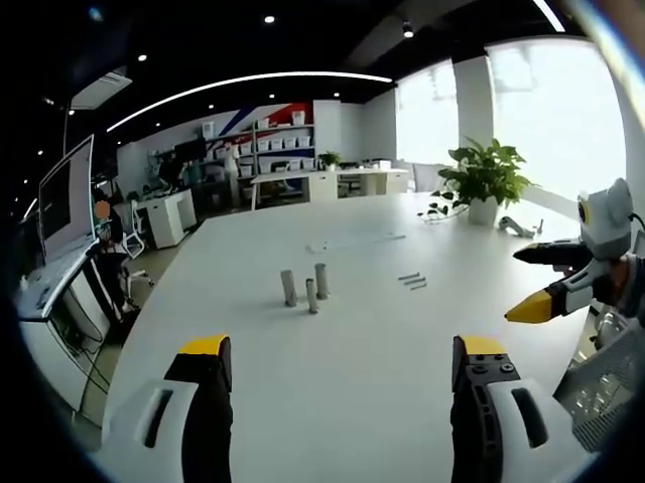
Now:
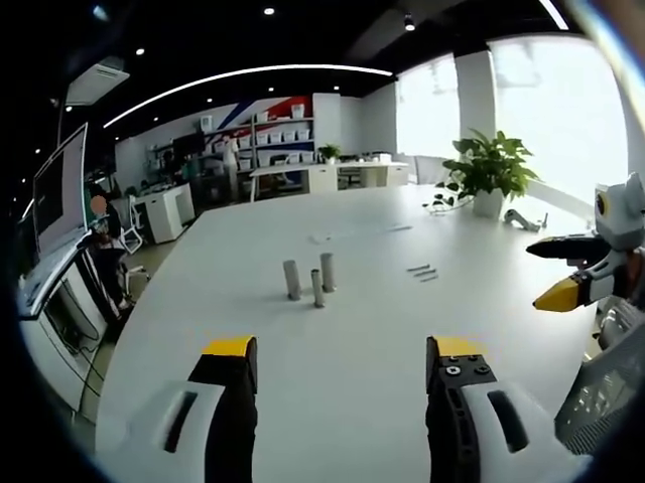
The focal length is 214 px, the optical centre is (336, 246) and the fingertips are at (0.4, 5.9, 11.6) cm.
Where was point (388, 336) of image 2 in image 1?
[378, 341]
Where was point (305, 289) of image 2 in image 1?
[301, 296]
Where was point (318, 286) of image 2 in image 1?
[312, 294]
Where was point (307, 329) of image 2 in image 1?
[302, 335]
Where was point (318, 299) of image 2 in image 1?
[313, 306]
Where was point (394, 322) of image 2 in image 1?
[384, 328]
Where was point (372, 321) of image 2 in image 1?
[363, 327]
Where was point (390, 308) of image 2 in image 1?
[381, 315]
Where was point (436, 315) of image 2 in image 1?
[428, 322]
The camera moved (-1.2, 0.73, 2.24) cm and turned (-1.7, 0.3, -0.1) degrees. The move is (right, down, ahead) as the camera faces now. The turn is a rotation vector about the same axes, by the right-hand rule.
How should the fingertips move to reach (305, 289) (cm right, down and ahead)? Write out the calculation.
Match in image 1: (301, 296)
Lens distortion: small
Corrected for the turn = (301, 296) rotated by (1.7, -0.3, 0.1) degrees = (300, 289)
Disparity in x = 300 - 305 = -5 px, too small to triangulate
Depth by eye ≈ 36.1 cm
Right of the camera ≈ -5.3 cm
Down from the camera ≈ 7.4 cm
From the fingertips = (right, down, depth) - fingertips = (-5.3, 7.4, 36.1) - (0.4, 5.9, 11.6) = (-5.7, 1.5, 24.5) cm
Between the fingers? no
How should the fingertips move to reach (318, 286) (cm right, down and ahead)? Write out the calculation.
Match in image 1: (312, 294)
Lens distortion: small
Corrected for the turn = (312, 294) rotated by (1.7, -0.3, 0.1) degrees = (311, 287)
Disparity in x = 311 - 318 = -7 px, too small to triangulate
Depth by eye ≈ 31.0 cm
Right of the camera = (x - centre x) · depth / focal length = (318 - 336) · 31.0 / 214 = -2.6 cm
Down from the camera = (y - centre y) · depth / focal length = (286 - 246) · 31.0 / 214 = 5.8 cm
From the fingertips = (right, down, depth) - fingertips = (-2.6, 5.8, 31.0) - (0.4, 5.9, 11.6) = (-3.0, -0.1, 19.4) cm
Between the fingers? no
